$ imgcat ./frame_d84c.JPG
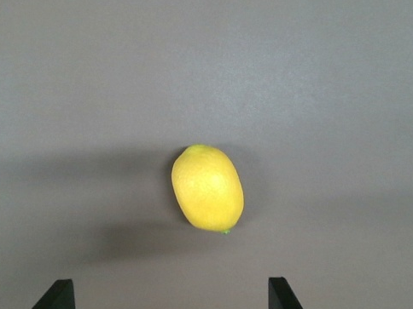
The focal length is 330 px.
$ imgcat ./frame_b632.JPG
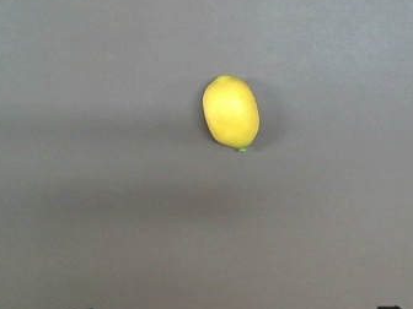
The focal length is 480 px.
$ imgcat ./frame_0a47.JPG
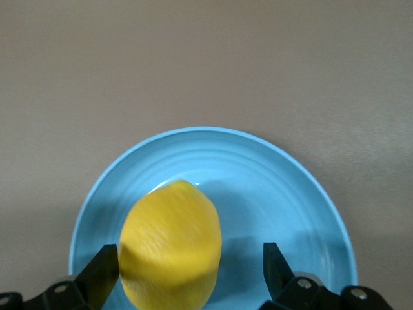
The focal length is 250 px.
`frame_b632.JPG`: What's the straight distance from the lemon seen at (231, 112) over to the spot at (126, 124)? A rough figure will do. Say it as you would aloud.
fifteen centimetres
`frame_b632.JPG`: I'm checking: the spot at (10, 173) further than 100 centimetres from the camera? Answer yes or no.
no
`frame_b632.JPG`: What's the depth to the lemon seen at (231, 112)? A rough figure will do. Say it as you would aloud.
fifty-three centimetres
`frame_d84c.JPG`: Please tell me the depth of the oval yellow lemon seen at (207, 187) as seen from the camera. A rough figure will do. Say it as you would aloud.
twenty-eight centimetres
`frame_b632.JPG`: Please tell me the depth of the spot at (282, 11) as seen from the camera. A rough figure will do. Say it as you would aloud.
fifty-five centimetres
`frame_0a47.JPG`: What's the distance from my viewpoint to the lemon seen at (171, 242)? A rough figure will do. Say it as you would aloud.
thirteen centimetres
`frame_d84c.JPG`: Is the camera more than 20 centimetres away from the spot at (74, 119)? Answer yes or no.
yes
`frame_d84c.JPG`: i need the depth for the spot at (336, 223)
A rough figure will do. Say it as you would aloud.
thirty-five centimetres
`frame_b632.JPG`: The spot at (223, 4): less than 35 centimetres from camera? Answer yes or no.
no
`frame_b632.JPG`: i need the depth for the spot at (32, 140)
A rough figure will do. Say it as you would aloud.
sixty-three centimetres
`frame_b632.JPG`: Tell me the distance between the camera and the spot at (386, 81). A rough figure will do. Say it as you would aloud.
fifty-five centimetres
